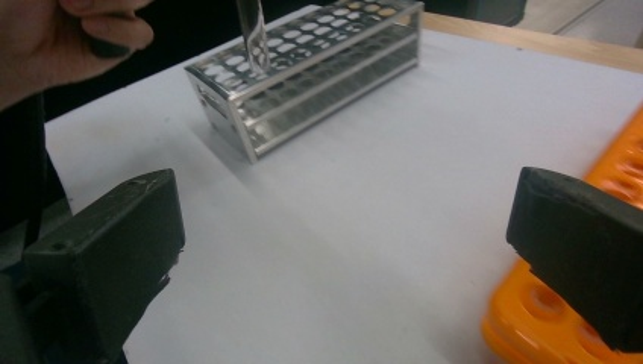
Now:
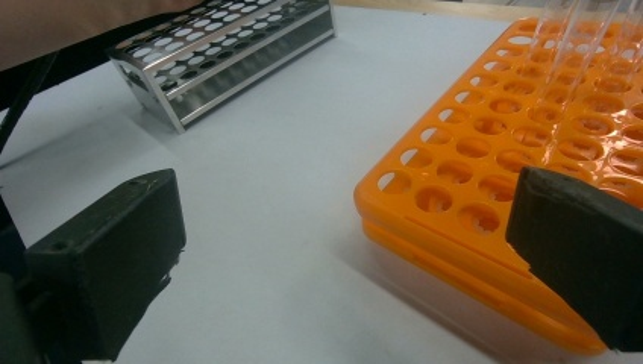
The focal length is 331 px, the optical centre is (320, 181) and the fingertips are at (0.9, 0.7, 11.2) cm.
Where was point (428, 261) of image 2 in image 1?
out of view
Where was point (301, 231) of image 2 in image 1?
[397, 312]
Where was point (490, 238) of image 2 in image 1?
out of view
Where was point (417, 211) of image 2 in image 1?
[580, 351]
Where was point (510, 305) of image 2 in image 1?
out of view
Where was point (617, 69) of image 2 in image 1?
out of view
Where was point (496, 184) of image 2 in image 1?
out of view
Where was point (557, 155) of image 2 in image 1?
out of view
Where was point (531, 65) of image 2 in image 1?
out of view
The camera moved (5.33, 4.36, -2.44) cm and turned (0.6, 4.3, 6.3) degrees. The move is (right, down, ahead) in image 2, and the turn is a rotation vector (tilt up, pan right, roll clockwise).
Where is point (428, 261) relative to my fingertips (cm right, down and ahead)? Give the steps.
In image 1: out of view, so can't triangulate
Depth by eye ≈ 16.4 cm
Right of the camera = (x - centre x) · depth / focal length = (428 - 320) · 16.4 / 331 = 5.4 cm
Down from the camera = (y - centre y) · depth / focal length = (261 - 181) · 16.4 / 331 = 4.0 cm
From the fingertips = (right, down, depth) - fingertips = (5.4, 4.0, 16.4) - (0.9, 0.7, 11.2) = (4.5, 3.3, 5.2) cm
Between the fingers? no
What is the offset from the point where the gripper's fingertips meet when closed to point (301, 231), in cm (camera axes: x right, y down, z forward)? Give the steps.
In image 1: (397, 312)
Lens distortion: small
Corrected for the turn = (397, 312) rotated by (-0.6, -4.3, -6.3) degrees = (385, 306)
Parallax in x = 385 - 301 = 84 px
Pixels from centre = 385 - 320 = 65 px
Depth = (focal length · move right - pixels from centre · move ahead) / parallax = (331 · 5.33 - 65 · (-2.44)) / 84 = (1764.23 - (-158.6)) / 84 = 1922.83 / 84 = 22.9 cm
Right of the camera = (x - centre x) · depth / focal length = (301 - 320) · 22.9 / 331 = -1.3 cm
Down from the camera = (y - centre y) · depth / focal length = (231 - 181) · 22.9 / 331 = 3.5 cm
From the fingertips = (right, down, depth) - fingertips = (-1.3, 3.5, 22.9) - (0.9, 0.7, 11.2) = (-2.2, 2.8, 11.7) cm
Between the fingers? no
